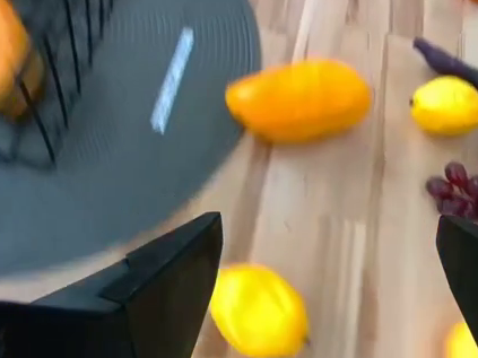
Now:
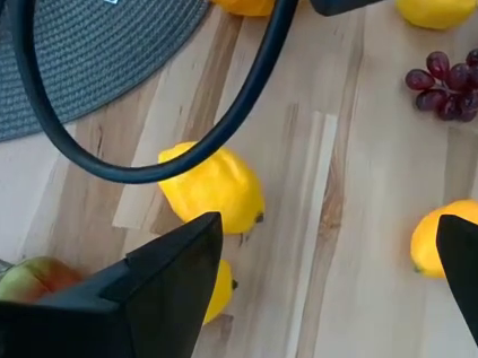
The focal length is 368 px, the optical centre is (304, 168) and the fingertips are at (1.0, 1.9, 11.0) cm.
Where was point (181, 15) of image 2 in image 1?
[218, 136]
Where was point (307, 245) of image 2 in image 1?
out of view
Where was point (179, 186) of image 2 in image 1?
[230, 315]
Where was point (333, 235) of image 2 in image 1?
[370, 350]
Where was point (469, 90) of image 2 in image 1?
out of view
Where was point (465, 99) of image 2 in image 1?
out of view
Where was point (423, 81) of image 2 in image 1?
[443, 191]
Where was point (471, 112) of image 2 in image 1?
out of view
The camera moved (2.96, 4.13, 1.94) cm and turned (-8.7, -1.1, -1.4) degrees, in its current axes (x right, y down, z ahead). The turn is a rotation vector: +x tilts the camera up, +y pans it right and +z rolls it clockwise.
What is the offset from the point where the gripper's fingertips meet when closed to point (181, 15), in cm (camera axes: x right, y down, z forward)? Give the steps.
Match in image 1: (218, 136)
Lens distortion: small
Corrected for the turn = (218, 136) rotated by (8.7, 1.1, 1.4) degrees = (225, 77)
Parallax in y = 77 − 15 = 62 px
Pixels from centre = 77 − 168 = -91 px
Depth = (focal length × move down − pixels from centre × move ahead) / parallax = (368 × 4.13 − (-91) × 1.94) / 62 = (1519.84 − (-176.54)) / 62 = 1696.38 / 62 = 27.4 cm
Right of the camera = (x − centre x) × depth / focal length = (181 − 304) × 27.4 / 368 = -9.2 cm
Down from the camera = (y − centre y) × depth / focal length = (15 − 168) × 27.4 / 368 = -11.4 cm
From the fingertips = (right, down, depth) − fingertips = (-9.2, -11.4, 27.4) − (1.0, 1.9, 11.0) = (-10.2, -13.3, 16.4) cm
Between the fingers? no
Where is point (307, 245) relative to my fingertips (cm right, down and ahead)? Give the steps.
Match in image 1: out of view, so can't triangulate
Depth ≈ 25.1 cm
Right of the camera = (x − centre x) × depth / focal length = (307 − 304) × 25.1 / 368 = 0.2 cm
Down from the camera = (y − centre y) × depth / focal length = (245 − 168) × 25.1 / 368 = 5.3 cm
From the fingertips = (right, down, depth) − fingertips = (0.2, 5.3, 25.1) − (1.0, 1.9, 11.0) = (-0.8, 3.4, 14.1) cm
Between the fingers? no
